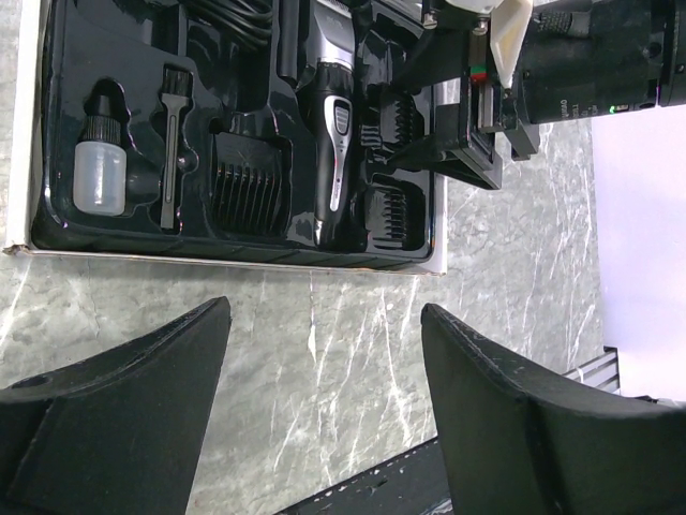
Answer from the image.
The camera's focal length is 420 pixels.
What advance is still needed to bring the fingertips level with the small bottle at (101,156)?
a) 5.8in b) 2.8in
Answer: b)
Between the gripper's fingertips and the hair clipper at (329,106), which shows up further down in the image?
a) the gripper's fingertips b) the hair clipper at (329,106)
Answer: a)
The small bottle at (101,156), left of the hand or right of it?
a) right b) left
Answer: b)
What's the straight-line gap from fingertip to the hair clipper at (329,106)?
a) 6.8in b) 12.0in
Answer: a)
